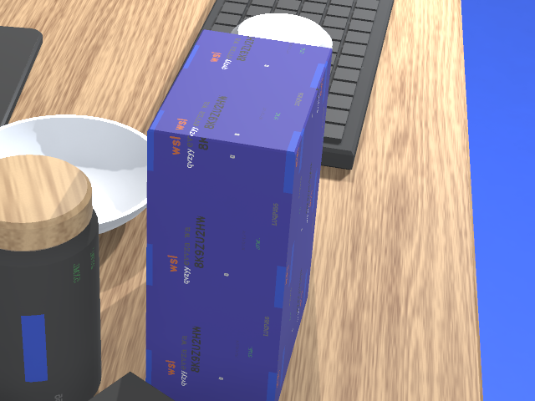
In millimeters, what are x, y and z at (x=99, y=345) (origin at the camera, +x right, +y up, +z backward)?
(-80, -68, -597)

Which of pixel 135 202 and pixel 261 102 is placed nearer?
pixel 261 102

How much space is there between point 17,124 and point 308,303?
217 mm

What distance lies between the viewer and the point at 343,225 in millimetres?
743

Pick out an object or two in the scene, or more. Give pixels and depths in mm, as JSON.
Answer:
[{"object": "box", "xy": [232, 215], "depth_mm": 543}]

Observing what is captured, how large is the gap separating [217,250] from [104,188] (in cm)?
21.3

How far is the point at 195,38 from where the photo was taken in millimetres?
926

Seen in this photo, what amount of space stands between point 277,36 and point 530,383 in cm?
126.1

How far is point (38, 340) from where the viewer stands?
1.837 ft

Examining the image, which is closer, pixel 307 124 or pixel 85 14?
pixel 307 124

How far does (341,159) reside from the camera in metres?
0.787

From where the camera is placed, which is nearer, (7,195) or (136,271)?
(7,195)

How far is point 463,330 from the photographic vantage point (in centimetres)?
67.0

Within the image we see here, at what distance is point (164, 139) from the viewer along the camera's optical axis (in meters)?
0.529

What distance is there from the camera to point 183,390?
60.7 centimetres

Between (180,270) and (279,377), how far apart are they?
79 mm

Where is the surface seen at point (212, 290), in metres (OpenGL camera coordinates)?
(-0.025, -0.040, -0.569)

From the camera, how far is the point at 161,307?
1.904ft
